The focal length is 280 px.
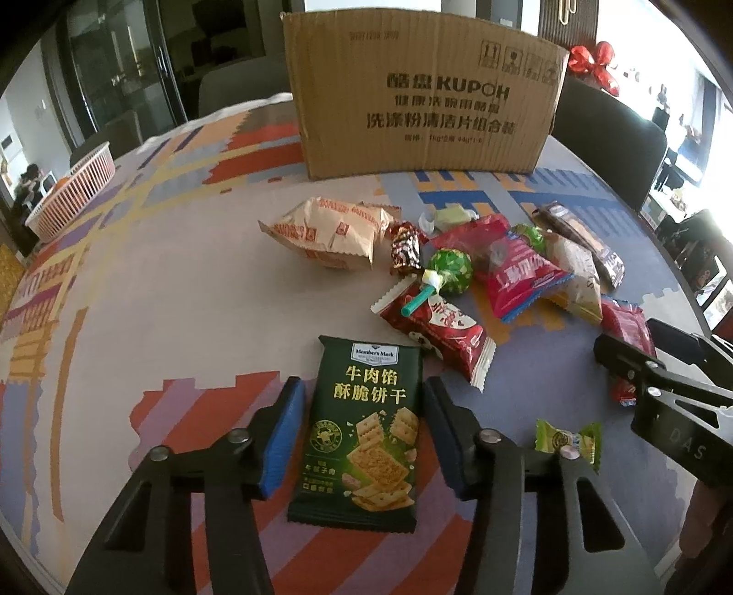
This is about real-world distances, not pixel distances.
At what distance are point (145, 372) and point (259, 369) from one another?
0.082m

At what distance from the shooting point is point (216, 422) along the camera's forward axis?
0.118 meters

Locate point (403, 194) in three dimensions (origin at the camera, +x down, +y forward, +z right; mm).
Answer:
(-92, 207, 32)

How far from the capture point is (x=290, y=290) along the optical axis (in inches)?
6.27

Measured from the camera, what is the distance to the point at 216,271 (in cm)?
17.2

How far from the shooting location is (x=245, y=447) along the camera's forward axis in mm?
70

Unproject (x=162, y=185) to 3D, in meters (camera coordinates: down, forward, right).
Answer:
(-0.161, 0.265, -0.256)

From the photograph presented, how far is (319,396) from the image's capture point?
0.375ft

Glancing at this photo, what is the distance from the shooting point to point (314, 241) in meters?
0.136

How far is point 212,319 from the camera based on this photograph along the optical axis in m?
0.151

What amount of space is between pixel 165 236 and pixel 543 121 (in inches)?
14.13

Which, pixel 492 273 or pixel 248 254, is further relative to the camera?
pixel 248 254

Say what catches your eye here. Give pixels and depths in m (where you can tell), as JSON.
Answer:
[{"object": "small green candy", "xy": [568, 442]}, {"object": "green cracker packet", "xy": [364, 430], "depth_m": 0.106}, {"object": "cardboard box", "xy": [422, 96], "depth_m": 0.161}]

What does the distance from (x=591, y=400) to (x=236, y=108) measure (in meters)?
0.709

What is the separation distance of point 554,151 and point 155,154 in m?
0.666

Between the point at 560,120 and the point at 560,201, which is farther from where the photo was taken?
the point at 560,120

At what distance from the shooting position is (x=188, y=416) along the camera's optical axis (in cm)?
11.9
